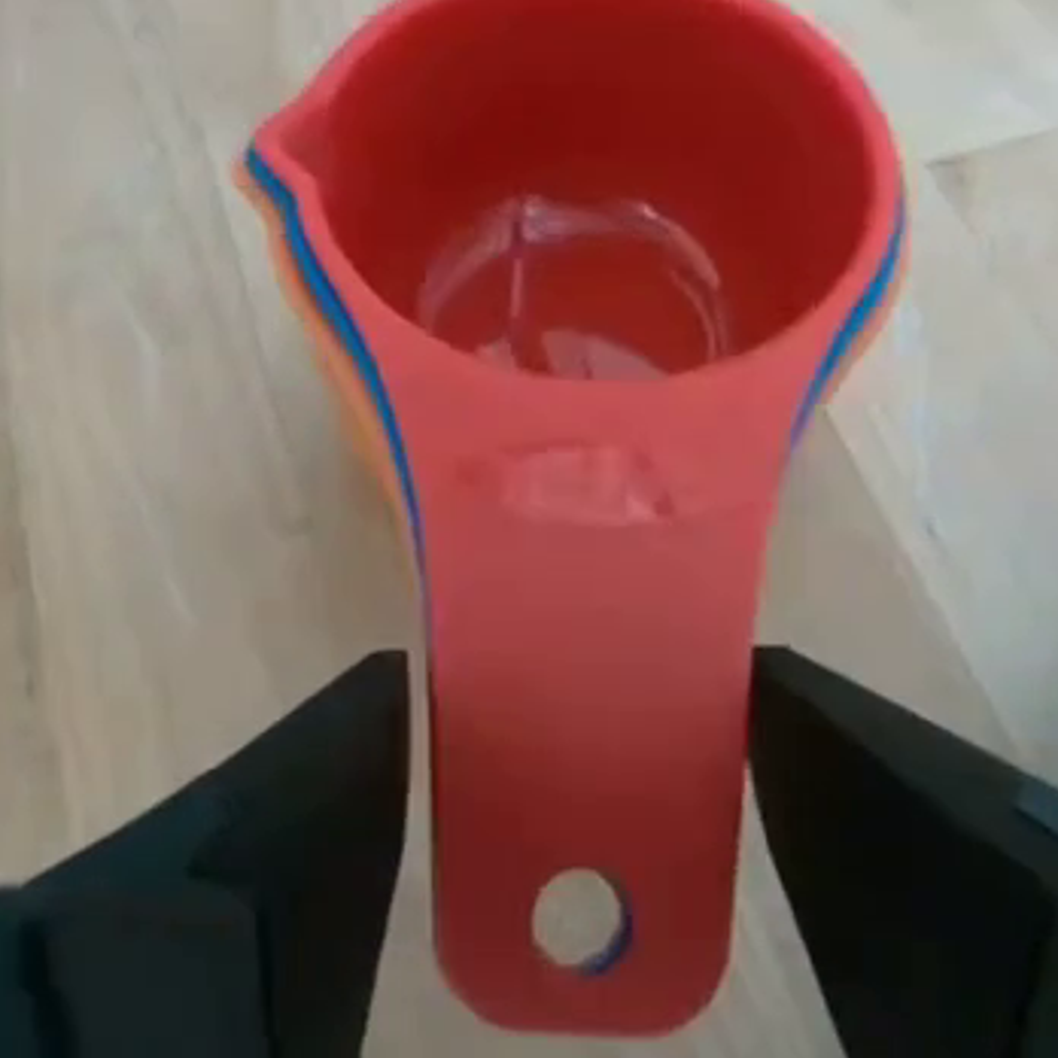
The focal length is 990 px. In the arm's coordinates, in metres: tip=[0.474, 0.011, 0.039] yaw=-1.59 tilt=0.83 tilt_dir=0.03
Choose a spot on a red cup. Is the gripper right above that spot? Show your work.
Red cup: pixel (579, 153)
Where the gripper would land: (573, 687)
Gap right in the image ~ 0.003 m
Gap up in the image ~ 0.074 m
Image right, in the arm's axes = (cos(yaw), sin(yaw)) = (cos(-1.59), sin(-1.59)) = (-0.019, -1.000)
Image up, in the arm's axes = (-sin(yaw), cos(yaw)) = (1.000, -0.019)
Move = gap right * image right + gap up * image up = 0.003 * (-0.019, -1.000) + 0.074 * (1.000, -0.019) = (0.074, -0.004) m
Goal = tip + move = (0.474, 0.011) + (0.074, -0.004) = (0.548, 0.007) m
Length of the move = sqrt(0.074**2 + (-0.004)**2) = 0.074 m
Lined up (within 0.02 m)? 0.074 >= 0.02, so no
